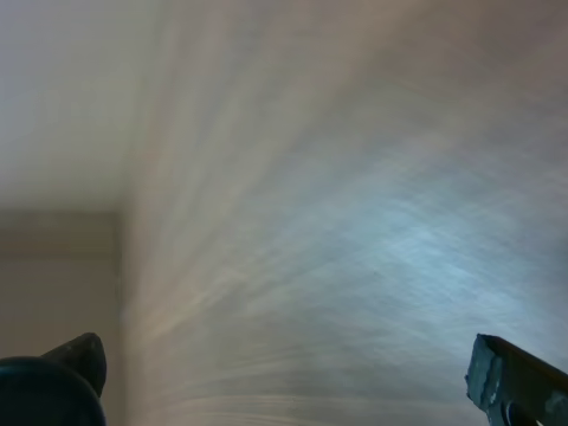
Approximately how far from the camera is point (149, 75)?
0.584 metres

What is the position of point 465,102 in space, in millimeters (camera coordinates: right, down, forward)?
(61, -37, 127)

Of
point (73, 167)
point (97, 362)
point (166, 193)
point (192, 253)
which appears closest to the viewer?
point (97, 362)

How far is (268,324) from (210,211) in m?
0.135

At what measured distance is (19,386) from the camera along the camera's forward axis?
0.220ft

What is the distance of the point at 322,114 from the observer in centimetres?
19.8

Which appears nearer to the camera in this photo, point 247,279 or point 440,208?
point 440,208

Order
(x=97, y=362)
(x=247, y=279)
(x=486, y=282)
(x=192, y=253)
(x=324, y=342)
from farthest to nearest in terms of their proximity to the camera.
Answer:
(x=192, y=253), (x=247, y=279), (x=324, y=342), (x=486, y=282), (x=97, y=362)

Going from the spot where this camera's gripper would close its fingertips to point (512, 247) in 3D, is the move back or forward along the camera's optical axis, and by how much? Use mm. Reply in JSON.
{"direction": "forward", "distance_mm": 18}

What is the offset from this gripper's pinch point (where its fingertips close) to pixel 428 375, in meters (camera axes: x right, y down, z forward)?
(0.051, 0.025, 0.045)

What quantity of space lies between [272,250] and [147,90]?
0.464 m

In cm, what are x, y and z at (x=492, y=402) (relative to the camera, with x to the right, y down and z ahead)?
(4.8, 4.4, 8.6)

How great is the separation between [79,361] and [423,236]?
0.378ft

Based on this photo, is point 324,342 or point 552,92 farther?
point 324,342

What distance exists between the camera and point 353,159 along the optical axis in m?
0.177

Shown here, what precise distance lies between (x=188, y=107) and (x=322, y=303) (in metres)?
0.291

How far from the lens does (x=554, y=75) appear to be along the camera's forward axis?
0.103 meters

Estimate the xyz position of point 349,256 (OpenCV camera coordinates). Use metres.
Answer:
(0.031, 0.020, 0.179)

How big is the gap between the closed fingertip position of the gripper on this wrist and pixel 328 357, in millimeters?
108

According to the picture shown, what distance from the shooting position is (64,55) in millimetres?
548

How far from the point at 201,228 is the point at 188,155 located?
86 mm

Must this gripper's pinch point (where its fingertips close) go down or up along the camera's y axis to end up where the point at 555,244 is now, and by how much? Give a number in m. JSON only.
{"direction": "up", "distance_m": 0.026}

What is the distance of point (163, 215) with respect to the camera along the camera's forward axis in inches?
19.87

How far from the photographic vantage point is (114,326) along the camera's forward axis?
36.21 inches

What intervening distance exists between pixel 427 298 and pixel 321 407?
97 mm

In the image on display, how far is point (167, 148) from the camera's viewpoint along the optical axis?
48.7 centimetres

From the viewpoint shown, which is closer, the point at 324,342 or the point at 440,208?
the point at 440,208
